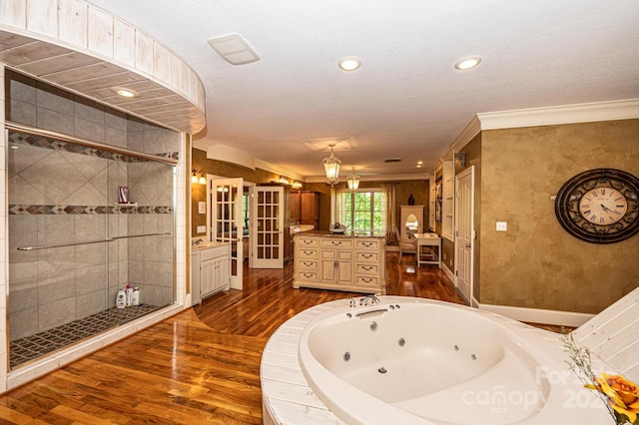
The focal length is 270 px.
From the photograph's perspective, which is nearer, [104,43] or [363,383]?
[104,43]

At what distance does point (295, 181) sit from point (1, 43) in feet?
24.0

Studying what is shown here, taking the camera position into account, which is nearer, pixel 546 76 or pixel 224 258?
pixel 546 76

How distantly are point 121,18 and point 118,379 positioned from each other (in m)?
2.47

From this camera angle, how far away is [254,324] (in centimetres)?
310

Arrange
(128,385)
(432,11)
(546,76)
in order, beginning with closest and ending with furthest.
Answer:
1. (432,11)
2. (128,385)
3. (546,76)

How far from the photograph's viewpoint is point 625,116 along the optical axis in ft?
9.77

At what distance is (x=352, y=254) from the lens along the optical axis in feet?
14.4

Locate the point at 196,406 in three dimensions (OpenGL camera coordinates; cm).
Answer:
(-78, -123, -172)

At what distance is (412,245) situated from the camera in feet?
22.7

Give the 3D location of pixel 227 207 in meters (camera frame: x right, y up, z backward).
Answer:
(-1.61, 0.10, -4.71)

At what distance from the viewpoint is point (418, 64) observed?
2.19 metres

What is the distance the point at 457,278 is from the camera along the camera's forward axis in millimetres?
4594

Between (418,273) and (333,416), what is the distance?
4952mm

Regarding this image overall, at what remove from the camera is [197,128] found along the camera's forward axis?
3.05 metres

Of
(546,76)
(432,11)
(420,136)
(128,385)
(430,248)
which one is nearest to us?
(432,11)

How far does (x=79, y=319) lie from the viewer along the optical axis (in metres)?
2.91

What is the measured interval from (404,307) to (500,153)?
2341 millimetres

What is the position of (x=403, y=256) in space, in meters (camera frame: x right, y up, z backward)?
(2.40, -1.27, -7.72)

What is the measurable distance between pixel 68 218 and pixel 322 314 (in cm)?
283

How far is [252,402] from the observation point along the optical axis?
1.78 meters

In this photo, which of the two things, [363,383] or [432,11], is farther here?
[363,383]

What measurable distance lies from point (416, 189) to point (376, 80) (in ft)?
22.2
